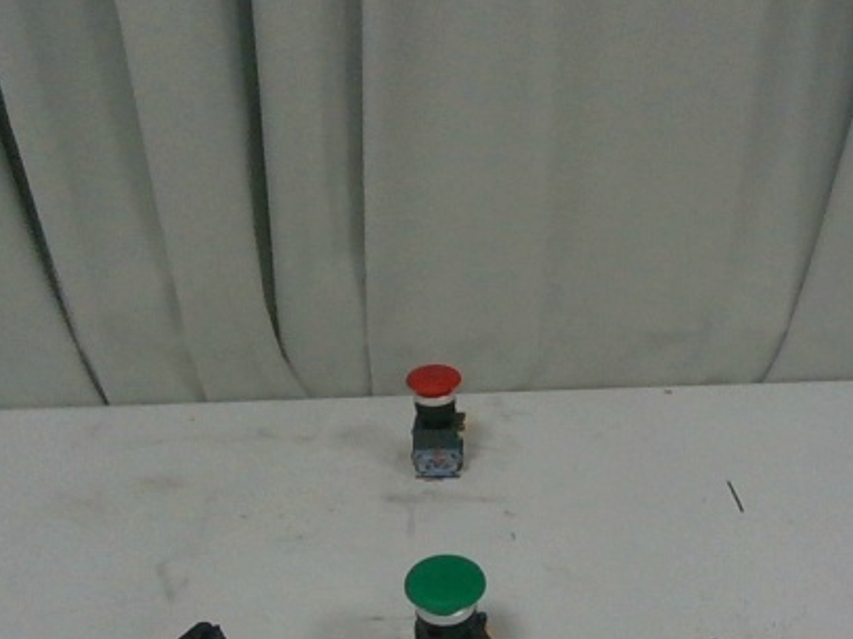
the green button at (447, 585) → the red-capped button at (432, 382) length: 21 centimetres
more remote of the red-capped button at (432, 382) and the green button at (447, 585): the red-capped button
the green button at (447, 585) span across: 4 centimetres
